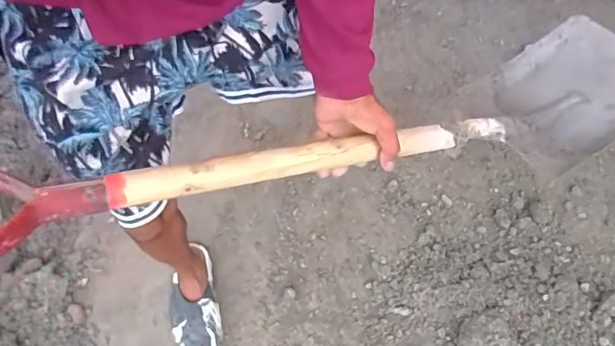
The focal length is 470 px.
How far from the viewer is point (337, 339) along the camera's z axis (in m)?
1.132

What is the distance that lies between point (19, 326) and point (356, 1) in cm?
101.8

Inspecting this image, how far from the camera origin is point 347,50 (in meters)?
0.514

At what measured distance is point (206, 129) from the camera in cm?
130.0

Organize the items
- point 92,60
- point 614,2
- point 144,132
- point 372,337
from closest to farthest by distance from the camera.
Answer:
point 92,60, point 144,132, point 372,337, point 614,2

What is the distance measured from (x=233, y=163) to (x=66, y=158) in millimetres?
222

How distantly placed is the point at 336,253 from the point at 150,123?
71.2cm

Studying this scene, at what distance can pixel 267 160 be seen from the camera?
529mm

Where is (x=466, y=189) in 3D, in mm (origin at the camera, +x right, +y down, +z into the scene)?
(428, 44, 1275)

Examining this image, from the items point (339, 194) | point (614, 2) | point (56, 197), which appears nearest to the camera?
point (56, 197)

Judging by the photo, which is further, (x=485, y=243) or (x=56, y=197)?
(x=485, y=243)

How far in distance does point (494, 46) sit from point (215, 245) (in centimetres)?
101.6

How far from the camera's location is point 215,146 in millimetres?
1295

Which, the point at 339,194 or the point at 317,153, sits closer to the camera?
the point at 317,153

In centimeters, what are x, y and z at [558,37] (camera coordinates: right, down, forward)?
(45.2, -24.4, 86.4)

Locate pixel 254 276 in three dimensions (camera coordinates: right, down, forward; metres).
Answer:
(-0.134, 0.260, 1.170)

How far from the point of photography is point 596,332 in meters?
1.126

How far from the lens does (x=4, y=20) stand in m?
0.511

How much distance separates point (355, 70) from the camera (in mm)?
529

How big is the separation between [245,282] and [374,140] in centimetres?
70.3

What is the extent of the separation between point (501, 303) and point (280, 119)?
2.428 ft

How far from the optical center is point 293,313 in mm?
1145

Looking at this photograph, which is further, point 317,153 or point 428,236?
point 428,236
